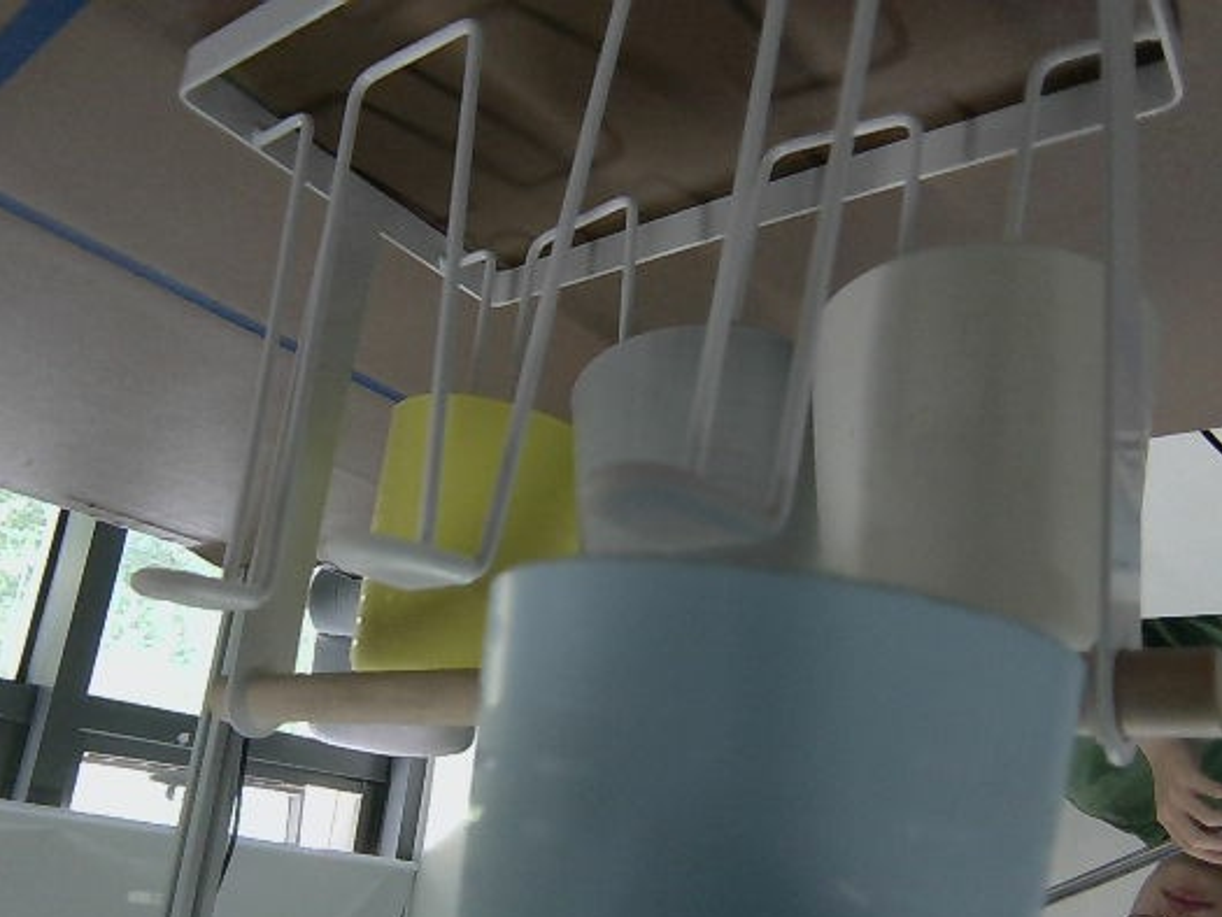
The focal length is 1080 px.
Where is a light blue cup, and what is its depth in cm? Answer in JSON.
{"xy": [766, 792], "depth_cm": 10.8}
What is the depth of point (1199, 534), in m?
0.854
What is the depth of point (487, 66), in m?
0.291
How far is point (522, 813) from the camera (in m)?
0.121
